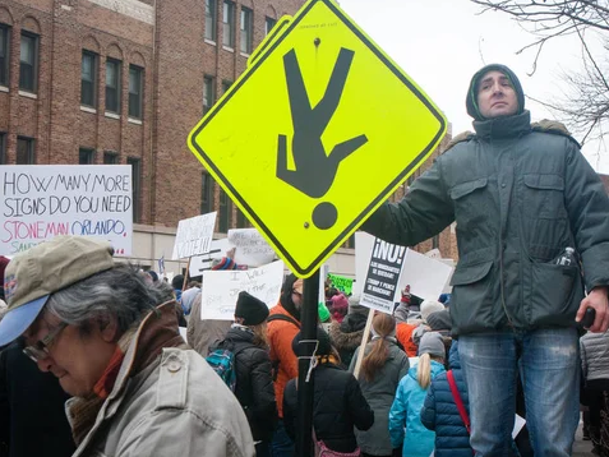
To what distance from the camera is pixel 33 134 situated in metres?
28.8

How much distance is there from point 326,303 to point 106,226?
5.10 m

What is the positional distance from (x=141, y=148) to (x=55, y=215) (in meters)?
23.7

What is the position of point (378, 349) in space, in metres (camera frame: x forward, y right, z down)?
(8.30, 0.70, 1.14)

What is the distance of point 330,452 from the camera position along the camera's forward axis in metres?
6.81

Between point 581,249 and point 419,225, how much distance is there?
74cm

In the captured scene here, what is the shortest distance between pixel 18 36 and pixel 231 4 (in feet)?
38.4

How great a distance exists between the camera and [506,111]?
3704 millimetres

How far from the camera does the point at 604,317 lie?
10.4ft

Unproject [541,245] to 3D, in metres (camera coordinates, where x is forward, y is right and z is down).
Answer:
(3.45, 0.93, 0.07)

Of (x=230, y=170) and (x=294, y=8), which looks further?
(x=294, y=8)

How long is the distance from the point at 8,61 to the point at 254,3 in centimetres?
1334

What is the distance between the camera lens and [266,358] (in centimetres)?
721

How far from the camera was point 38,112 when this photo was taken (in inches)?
1137

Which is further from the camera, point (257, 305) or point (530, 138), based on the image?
point (257, 305)

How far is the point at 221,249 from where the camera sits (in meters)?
14.4

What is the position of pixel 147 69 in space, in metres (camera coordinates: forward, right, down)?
(33.24, -5.92, -5.99)

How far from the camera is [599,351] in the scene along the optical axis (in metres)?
11.7

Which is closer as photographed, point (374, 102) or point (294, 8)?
point (374, 102)

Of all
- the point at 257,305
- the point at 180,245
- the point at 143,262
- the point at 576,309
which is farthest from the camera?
the point at 143,262

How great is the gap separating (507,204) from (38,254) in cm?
187

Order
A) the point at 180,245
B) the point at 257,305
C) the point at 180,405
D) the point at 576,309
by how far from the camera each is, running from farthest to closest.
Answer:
the point at 180,245 > the point at 257,305 > the point at 576,309 > the point at 180,405

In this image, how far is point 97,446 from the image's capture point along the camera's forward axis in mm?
2318
